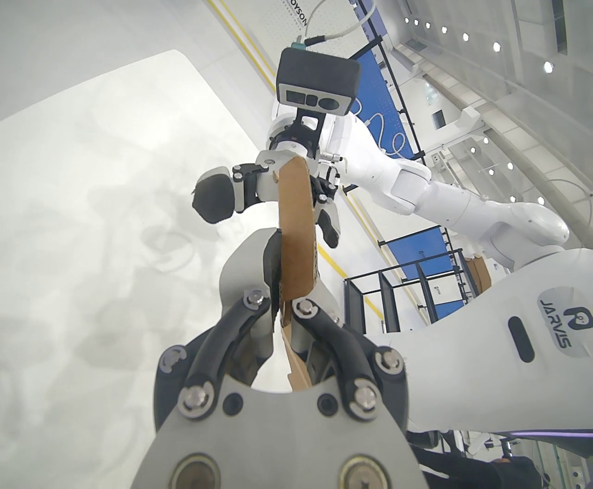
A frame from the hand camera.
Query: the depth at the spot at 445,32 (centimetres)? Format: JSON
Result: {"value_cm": 430.1}
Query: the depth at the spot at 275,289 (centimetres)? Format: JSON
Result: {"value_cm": 11.1}
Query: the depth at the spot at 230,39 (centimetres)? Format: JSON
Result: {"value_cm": 212.0}
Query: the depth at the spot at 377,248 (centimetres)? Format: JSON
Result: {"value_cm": 379.5}
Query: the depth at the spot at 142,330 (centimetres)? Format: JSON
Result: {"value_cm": 27.0}
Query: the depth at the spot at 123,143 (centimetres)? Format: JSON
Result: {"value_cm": 31.8}
